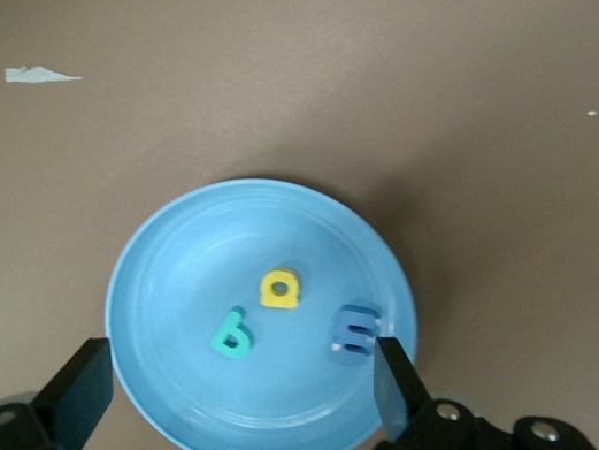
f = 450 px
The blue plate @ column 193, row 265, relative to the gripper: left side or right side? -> left
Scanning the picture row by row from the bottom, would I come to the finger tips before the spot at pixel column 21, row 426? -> no
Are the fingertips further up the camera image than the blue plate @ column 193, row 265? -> no
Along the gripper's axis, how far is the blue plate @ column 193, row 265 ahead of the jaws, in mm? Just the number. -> 133
